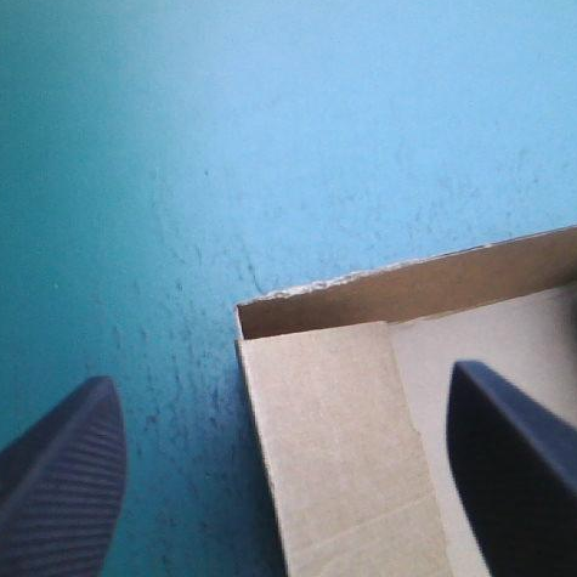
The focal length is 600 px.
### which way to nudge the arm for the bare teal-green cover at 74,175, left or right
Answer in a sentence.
With the gripper as reference, the bare teal-green cover at 74,175 sits to the left.

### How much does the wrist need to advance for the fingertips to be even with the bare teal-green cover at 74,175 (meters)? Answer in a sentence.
The approach-axis offset between the TCP and the bare teal-green cover at 74,175 is 0.298 m.

